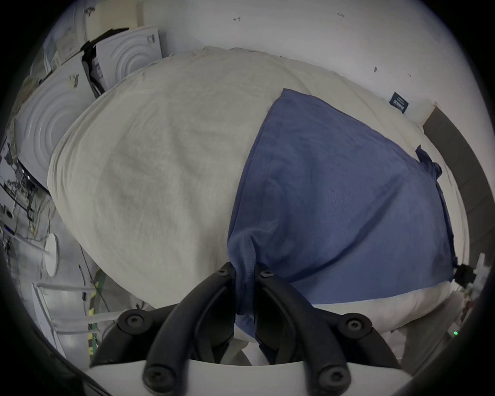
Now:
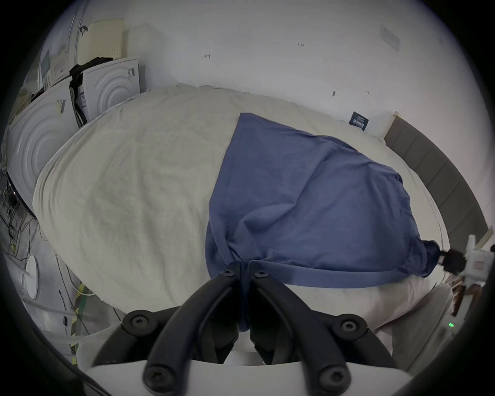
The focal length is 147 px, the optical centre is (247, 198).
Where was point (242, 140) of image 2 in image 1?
[298, 101]
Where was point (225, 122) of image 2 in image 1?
[272, 80]
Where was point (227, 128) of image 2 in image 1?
[275, 86]
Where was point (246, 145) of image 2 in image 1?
[304, 106]
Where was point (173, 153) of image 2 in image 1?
[216, 108]
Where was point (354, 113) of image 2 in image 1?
[395, 93]
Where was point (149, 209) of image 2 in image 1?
[189, 176]
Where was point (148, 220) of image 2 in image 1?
[189, 191]
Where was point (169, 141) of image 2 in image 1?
[208, 96]
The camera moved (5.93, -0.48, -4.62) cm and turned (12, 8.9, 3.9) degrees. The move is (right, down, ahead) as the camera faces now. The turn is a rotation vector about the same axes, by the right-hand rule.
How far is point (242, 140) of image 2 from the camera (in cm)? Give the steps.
Same point in image 1: (298, 101)
Lens distortion: too large to triangulate
Estimated depth: about 32.8 cm
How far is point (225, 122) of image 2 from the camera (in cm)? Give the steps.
Same point in image 1: (272, 80)
Lens distortion: too large to triangulate
Estimated depth: about 39.3 cm
